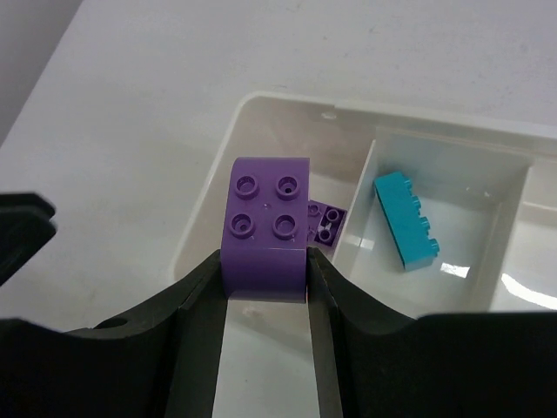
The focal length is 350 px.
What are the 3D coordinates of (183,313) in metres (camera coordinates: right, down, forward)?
(-0.023, 0.024, 0.082)

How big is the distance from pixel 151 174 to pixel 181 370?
322 mm

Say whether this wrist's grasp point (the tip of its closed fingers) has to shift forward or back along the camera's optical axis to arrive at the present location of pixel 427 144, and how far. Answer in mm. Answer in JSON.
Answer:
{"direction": "forward", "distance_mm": 56}

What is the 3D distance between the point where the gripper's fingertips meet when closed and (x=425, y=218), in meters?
0.13

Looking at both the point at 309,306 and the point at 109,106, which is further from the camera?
the point at 109,106

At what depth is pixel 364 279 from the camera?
0.844ft

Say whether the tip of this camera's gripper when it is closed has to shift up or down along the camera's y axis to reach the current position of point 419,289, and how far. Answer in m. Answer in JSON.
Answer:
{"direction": "down", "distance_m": 0.036}

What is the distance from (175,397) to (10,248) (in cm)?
8.8

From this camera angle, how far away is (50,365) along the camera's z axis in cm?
3.8

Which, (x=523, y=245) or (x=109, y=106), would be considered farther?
(x=109, y=106)

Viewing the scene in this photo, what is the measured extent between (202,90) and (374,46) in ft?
0.61

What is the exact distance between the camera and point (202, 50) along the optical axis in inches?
15.61

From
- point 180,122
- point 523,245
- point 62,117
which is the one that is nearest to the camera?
point 523,245

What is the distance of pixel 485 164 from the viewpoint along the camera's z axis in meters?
0.20

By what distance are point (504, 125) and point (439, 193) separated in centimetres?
8.9

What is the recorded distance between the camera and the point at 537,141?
165 mm

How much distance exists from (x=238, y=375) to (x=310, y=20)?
0.34m

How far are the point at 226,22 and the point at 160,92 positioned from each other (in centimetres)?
11.2

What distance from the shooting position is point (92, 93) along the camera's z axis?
44.5cm

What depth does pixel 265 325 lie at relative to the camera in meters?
0.28

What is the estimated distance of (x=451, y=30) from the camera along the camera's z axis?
0.30 m

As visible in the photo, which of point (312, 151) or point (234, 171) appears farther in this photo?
point (312, 151)

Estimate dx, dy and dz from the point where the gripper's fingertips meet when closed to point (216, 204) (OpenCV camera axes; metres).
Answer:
(-0.038, -0.024, 0.083)

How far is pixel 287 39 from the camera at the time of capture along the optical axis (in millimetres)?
356

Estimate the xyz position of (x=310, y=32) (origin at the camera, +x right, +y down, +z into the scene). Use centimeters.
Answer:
(3.1, -18.2, 34.9)

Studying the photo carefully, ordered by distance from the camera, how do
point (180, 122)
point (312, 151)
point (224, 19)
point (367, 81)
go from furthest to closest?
1. point (224, 19)
2. point (180, 122)
3. point (367, 81)
4. point (312, 151)

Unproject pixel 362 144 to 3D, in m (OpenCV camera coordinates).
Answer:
(0.056, -0.046, 0.236)
